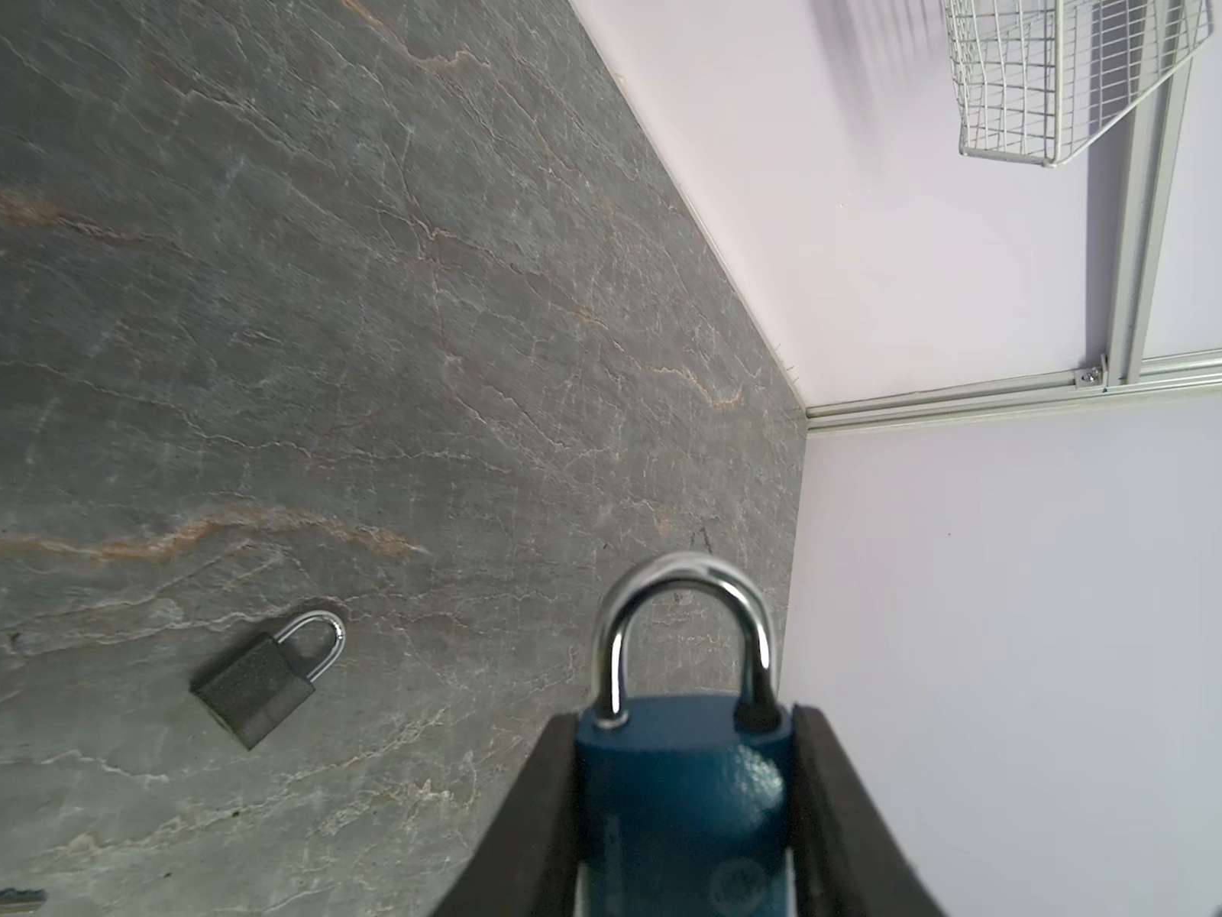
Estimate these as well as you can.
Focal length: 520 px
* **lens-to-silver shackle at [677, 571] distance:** 3.4 inches.
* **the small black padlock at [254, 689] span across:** 1.2 inches.
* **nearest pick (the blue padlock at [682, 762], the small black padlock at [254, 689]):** The blue padlock.
